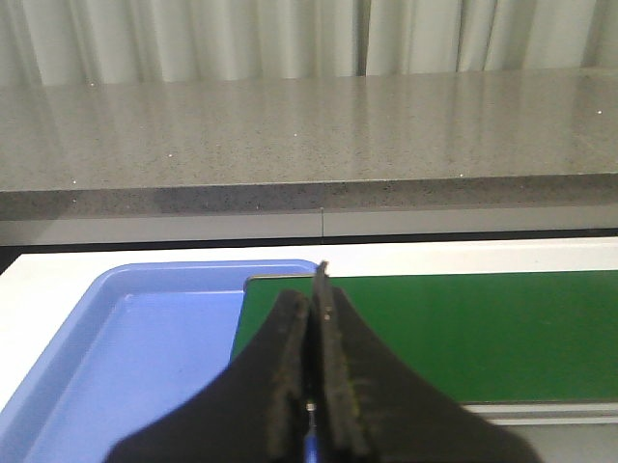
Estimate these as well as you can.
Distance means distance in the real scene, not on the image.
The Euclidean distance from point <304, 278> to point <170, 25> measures 0.932 meters.
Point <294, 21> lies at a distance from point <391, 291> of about 0.886 meters.
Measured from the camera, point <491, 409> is 0.322 meters away.
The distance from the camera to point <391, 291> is 0.438 meters.
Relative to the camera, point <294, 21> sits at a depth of 1.140 meters.
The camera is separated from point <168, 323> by 0.507 meters.
